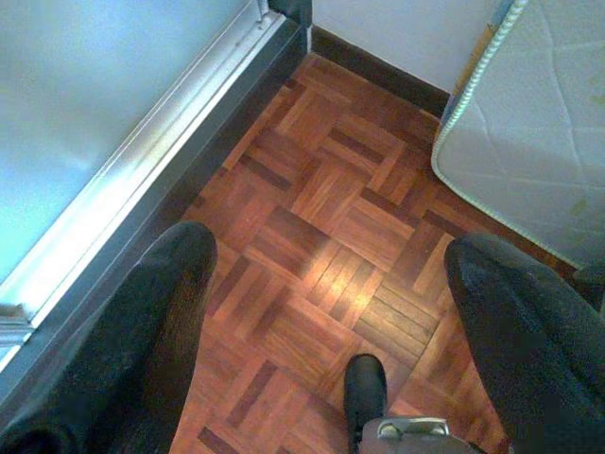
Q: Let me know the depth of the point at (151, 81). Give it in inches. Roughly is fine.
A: 23 inches.
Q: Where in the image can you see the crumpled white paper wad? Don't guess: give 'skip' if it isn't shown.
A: skip
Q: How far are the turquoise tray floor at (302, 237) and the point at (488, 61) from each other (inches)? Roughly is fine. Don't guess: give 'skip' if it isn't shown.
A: skip
